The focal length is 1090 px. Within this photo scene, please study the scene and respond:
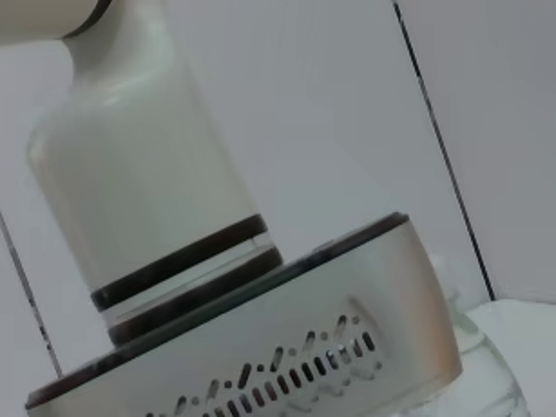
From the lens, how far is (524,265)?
100.5 cm

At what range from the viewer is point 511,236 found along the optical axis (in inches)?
39.57

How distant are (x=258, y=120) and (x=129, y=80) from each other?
635 mm

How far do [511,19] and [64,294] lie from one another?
0.44 meters

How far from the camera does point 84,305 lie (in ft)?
3.08

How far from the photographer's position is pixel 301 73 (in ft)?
3.27

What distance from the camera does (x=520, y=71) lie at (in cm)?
90.4

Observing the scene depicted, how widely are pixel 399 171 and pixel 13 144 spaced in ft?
1.15

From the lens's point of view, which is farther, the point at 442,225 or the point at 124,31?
the point at 442,225

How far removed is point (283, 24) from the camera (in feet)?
3.25

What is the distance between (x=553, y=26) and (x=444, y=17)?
0.14 meters

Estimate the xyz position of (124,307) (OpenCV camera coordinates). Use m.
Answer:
(-0.047, 0.030, 0.341)

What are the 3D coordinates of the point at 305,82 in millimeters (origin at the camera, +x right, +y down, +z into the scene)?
(25, -115, 999)

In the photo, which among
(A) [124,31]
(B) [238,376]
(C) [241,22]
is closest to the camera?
(B) [238,376]

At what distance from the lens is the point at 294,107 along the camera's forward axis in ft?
3.27

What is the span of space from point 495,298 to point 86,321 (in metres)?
0.40

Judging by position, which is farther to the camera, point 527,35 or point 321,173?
point 321,173

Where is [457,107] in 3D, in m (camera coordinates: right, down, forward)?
(0.166, -0.093, 1.005)

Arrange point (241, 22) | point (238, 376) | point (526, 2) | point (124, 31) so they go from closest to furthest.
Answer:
point (238, 376), point (124, 31), point (526, 2), point (241, 22)

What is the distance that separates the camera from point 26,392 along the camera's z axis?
92.4cm

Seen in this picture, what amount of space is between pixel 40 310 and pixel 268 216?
213mm

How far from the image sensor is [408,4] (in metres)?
1.01
